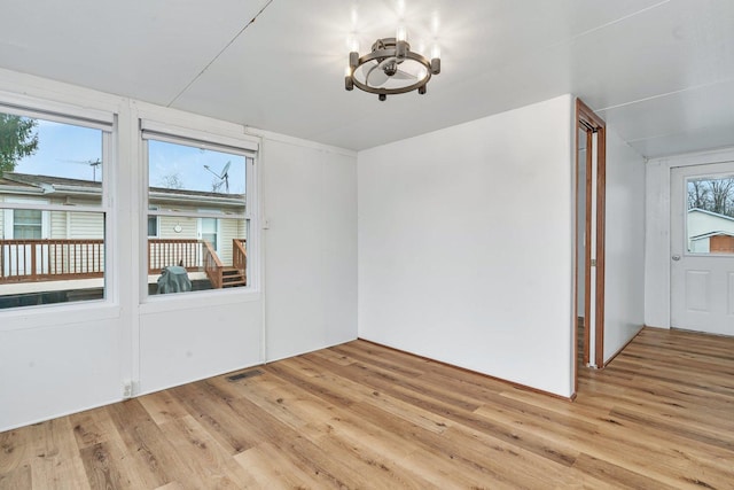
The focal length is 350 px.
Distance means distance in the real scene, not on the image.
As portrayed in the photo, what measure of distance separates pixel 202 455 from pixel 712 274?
622 centimetres

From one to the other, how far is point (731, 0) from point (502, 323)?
97.3 inches

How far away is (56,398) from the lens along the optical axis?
2590 millimetres

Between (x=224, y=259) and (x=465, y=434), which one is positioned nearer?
(x=465, y=434)

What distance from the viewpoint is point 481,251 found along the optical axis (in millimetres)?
3379

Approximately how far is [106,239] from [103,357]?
94 centimetres

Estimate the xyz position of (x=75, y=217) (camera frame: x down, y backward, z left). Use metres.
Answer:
(-0.22, -2.77, 2.28)

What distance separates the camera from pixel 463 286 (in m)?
3.52

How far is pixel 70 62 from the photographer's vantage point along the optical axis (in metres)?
2.32

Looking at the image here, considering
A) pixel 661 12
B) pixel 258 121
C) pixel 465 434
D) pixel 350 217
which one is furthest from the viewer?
pixel 350 217

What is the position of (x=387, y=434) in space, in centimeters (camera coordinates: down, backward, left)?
(127, -238, -13)

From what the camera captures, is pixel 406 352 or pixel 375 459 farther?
pixel 406 352

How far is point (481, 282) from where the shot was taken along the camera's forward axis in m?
3.38

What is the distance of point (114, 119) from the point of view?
9.34 ft

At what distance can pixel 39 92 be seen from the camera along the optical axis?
252 centimetres

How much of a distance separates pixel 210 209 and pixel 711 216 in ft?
20.6

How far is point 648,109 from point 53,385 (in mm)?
5259

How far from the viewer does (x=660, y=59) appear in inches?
87.8

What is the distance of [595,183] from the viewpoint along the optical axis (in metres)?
3.39

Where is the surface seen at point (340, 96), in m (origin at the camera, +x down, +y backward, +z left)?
(-1.21, -2.89, 0.22)

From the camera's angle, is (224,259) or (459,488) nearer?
(459,488)

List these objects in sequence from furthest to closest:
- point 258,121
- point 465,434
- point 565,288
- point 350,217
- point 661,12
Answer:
1. point 350,217
2. point 258,121
3. point 565,288
4. point 465,434
5. point 661,12

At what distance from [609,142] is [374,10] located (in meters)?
3.04
